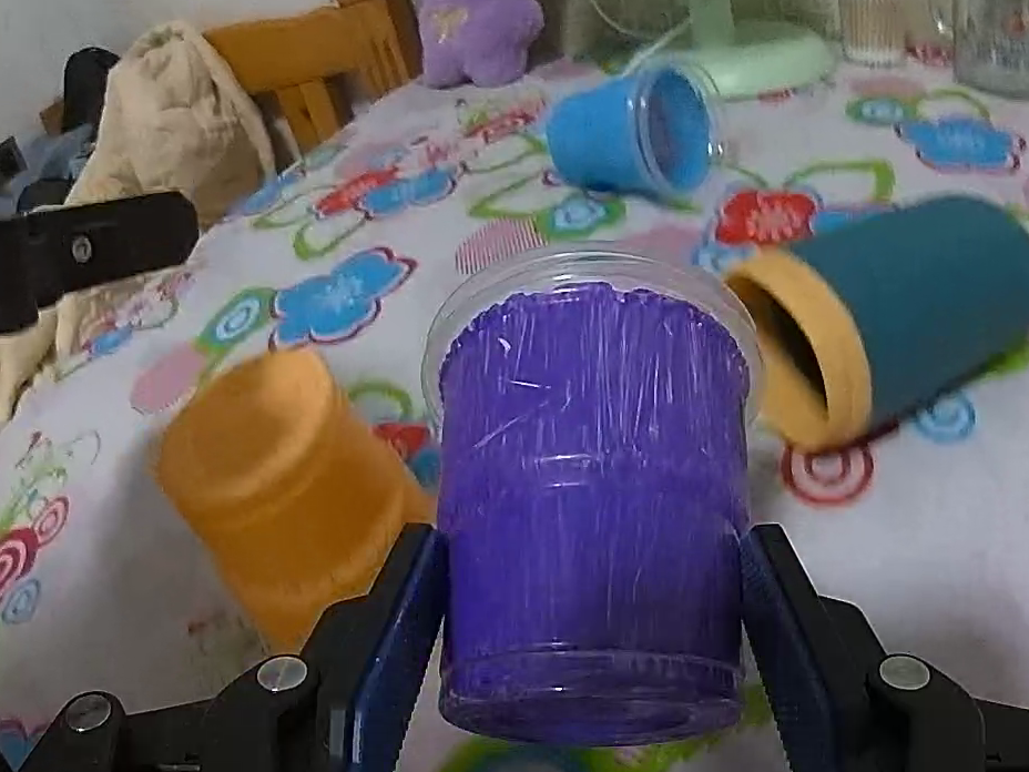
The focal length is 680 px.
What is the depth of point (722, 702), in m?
0.09
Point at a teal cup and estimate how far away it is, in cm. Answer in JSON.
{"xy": [637, 131], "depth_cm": 31.9}
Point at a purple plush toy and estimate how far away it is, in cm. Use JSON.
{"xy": [476, 6], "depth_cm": 56.4}
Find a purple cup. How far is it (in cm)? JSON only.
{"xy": [587, 382], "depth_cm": 10.9}
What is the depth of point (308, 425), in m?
0.14
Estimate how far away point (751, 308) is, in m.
0.23
